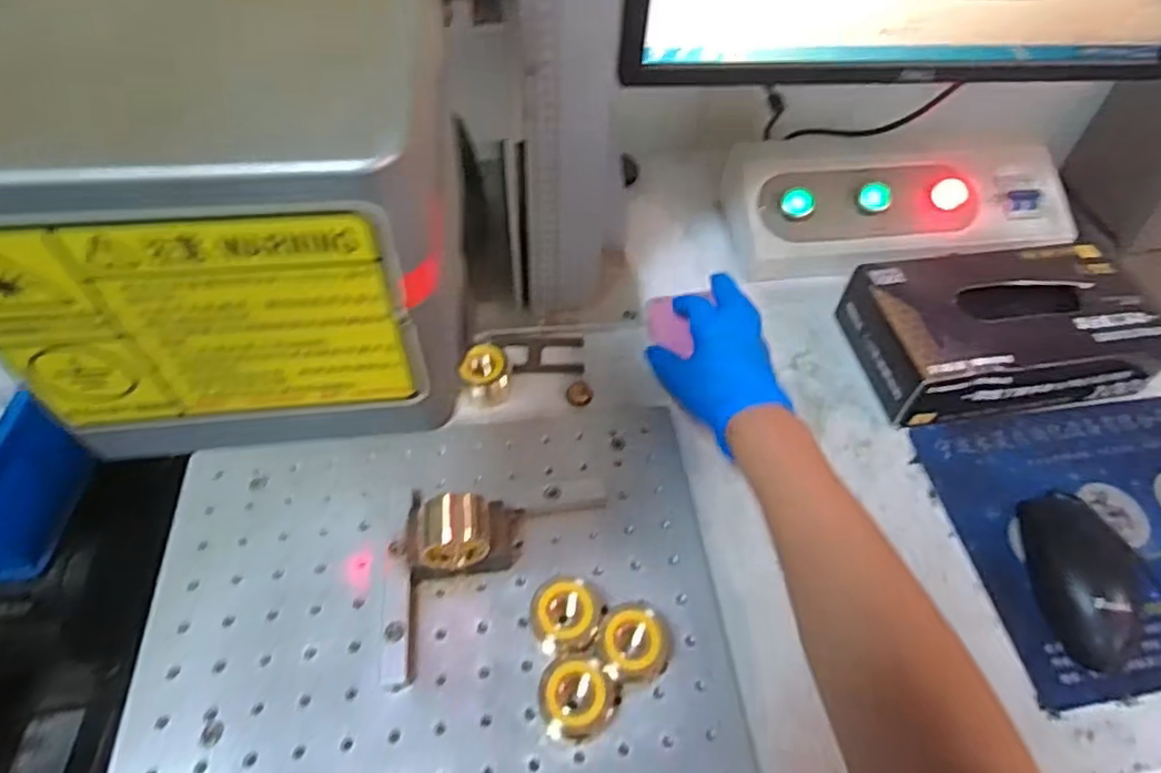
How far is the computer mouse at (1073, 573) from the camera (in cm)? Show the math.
Opposite edges: (1057, 493), (1116, 673)
Physical size ≈ 12.7 cm
Size in pixels = sqrt((1116 - 1057)^2 + (673 - 493)^2) = 189 px
Focal length ≈ 700 px
Depth = focal length * physical size / size in pixels = 700 * 12.7 / 189 = 47.0 cm
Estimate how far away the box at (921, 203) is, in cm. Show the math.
Opposite edges: (724, 215), (1064, 187)
Physical size ≈ 33.0 cm
Size in pixels = sqrt((1064 - 724)^2 + (215 - 187)^2) = 341 px
Depth = focal length * physical size / size in pixels = 700 * 33.0 / 341 = 67.7 cm
